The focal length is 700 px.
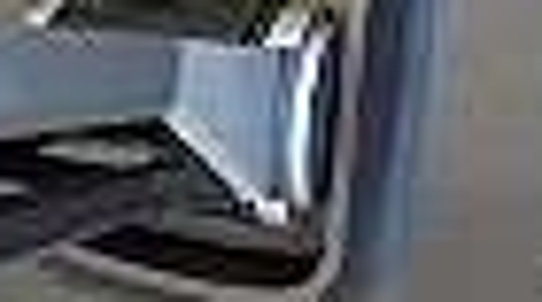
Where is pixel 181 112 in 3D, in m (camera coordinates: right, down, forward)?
(-0.035, -0.015, 0.268)

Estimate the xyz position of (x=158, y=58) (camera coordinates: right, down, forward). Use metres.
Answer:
(-0.040, -0.033, 0.244)

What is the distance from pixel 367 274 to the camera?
39.5 centimetres

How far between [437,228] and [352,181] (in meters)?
0.053

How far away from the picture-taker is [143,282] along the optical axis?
427 mm

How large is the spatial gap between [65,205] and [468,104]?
0.243 m

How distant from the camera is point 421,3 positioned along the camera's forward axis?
38.7cm

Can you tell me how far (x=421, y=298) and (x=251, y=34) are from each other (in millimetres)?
167

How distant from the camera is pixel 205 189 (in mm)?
303

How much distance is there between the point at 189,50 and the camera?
10.51 inches

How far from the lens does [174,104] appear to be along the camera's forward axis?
0.263 m

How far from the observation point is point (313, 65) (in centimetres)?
34.2

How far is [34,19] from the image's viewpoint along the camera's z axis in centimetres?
39.2

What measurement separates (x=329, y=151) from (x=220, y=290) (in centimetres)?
10.3

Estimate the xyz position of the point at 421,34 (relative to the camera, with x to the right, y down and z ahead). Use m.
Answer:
(0.081, -0.063, 0.388)

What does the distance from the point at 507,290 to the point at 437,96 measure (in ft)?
0.345

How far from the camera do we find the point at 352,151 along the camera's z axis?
370mm
